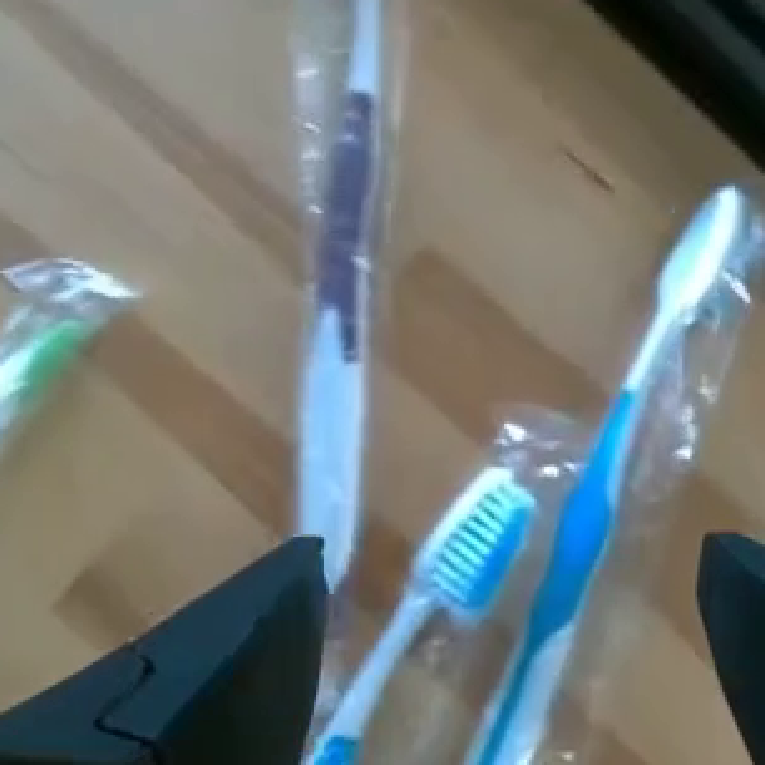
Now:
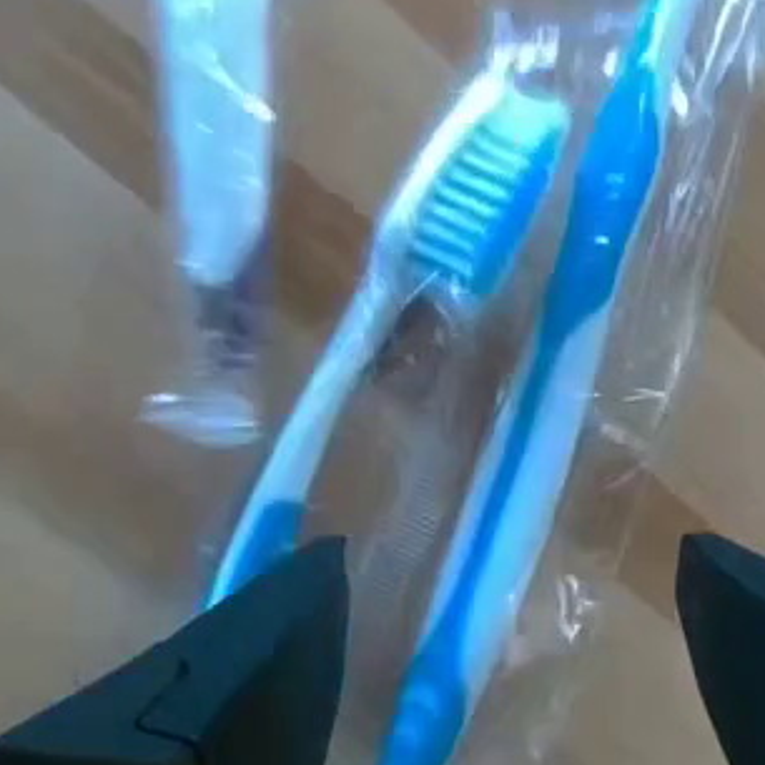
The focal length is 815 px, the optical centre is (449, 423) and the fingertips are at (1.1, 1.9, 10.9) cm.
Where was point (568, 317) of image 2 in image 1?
[547, 624]
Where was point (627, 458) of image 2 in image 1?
[585, 714]
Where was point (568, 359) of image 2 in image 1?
[547, 651]
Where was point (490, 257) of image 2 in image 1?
[481, 587]
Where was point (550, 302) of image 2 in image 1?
[534, 613]
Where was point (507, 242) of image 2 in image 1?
[494, 577]
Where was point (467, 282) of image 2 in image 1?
[463, 604]
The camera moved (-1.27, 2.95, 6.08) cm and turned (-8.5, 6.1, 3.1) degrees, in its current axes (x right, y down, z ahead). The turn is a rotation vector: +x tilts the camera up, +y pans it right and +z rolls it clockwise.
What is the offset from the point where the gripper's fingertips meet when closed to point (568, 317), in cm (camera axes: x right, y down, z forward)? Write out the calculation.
Match in image 1: (547, 624)
Lens distortion: small
With the camera's turn undone = (547, 624) rotated by (8.5, -6.1, -3.1) degrees = (465, 495)
Disparity in y = 495 - 317 = 178 px
Pixels from centre = 495 - 423 = 72 px
Depth = (focal length * move down - pixels from centre * move ahead) / disparity = (815 * 2.95 - 72 * 6.08) / 178 = (2404.25 - 437.76) / 178 = 1966.49 / 178 = 11.0 cm
Right of the camera = (x - centre x) * depth / focal length = (568 - 449) * 11.0 / 815 = 1.6 cm
Down from the camera = (y - centre y) * depth / focal length = (317 - 423) * 11.0 / 815 = -1.4 cm
Offset = (right, down, depth) - fingertips = (1.6, -1.4, 11.0) - (1.1, 1.9, 10.9) = (0.5, -3.3, 0.1) cm
Between the fingers? no
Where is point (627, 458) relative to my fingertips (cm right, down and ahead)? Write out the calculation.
Match in image 1: (585, 714)
Lens distortion: small
With the camera's turn undone = (585, 714) rotated by (8.5, -6.1, -3.1) degrees = (505, 576)
Disparity in x = 505 - 627 = -122 px
Pixels from centre = 505 - 449 = 56 px
Depth = (focal length * move right - pixels from centre * move ahead) / disparity = (815 * (-1.27) - 56 * 6.08) / (-122) = (-1035.05 - 340.48) / (-122) = -1375.53 / (-122) = 11.3 cm
Right of the camera = (x - centre x) * depth / focal length = (627 - 449) * 11.3 / 815 = 2.5 cm
Down from the camera = (y - centre y) * depth / focal length = (458 - 423) * 11.3 / 815 = 0.5 cm
Offset = (right, down, depth) - fingertips = (2.5, 0.5, 11.3) - (1.1, 1.9, 10.9) = (1.4, -1.4, 0.4) cm
Between the fingers? maybe
